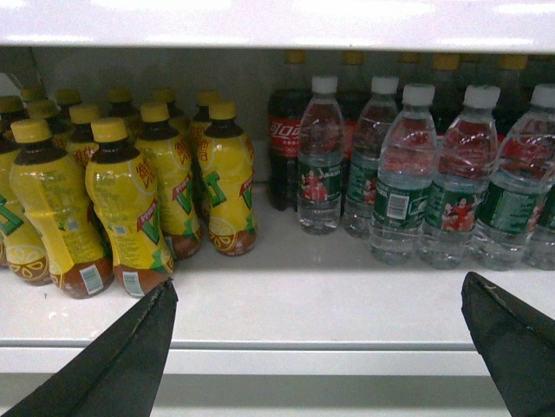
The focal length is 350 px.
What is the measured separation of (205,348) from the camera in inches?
14.21

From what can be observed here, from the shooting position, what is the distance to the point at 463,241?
0.428 m

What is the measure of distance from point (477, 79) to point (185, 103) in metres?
0.426

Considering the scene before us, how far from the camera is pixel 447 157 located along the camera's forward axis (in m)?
0.388

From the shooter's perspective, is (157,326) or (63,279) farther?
(63,279)

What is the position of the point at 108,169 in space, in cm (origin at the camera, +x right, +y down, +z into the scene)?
(-16.5, -4.5, 32.5)

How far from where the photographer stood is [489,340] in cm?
8.9

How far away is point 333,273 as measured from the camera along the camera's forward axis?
1.479 ft

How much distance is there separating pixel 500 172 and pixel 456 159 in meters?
0.063

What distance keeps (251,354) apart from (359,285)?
0.516 feet

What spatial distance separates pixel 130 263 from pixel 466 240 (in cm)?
39.3

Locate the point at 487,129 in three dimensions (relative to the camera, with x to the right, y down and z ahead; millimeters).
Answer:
(214, -93, 367)

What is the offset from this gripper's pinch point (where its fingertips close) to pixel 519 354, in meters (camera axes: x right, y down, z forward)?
(0.045, 0.009, -0.020)

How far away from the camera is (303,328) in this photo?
1.223ft

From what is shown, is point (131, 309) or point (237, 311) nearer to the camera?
point (131, 309)

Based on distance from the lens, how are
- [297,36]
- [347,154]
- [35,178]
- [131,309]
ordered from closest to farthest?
[131,309], [297,36], [35,178], [347,154]

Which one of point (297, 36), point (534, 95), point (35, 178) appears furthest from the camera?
point (534, 95)

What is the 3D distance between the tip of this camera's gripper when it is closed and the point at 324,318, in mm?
302

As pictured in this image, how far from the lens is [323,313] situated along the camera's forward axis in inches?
15.46

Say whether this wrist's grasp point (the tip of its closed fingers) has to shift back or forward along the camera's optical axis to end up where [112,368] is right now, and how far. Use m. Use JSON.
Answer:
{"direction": "back", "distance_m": 0.033}

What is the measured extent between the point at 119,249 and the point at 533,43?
38.6 cm

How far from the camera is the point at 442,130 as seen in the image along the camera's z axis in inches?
16.26

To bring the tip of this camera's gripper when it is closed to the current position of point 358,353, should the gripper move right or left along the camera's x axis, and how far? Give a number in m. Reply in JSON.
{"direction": "right", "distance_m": 0.065}

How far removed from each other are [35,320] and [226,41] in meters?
0.367

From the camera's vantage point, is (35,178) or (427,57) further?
(427,57)

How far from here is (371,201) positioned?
0.476 metres

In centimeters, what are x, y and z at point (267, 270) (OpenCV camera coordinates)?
(-2.3, 6.9, 45.3)
